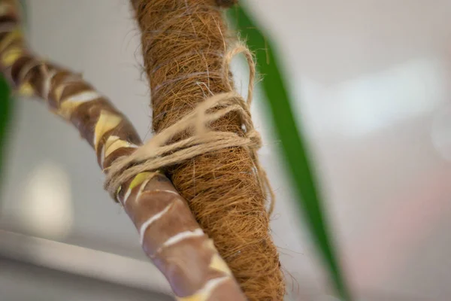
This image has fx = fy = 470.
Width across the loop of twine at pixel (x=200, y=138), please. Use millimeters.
63

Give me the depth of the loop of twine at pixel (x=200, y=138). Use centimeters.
17.4

